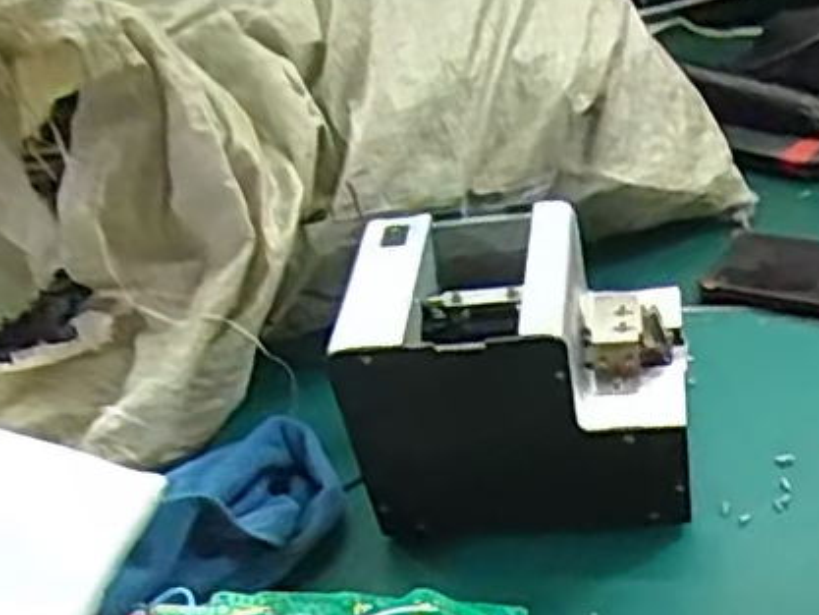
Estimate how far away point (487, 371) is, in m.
0.559
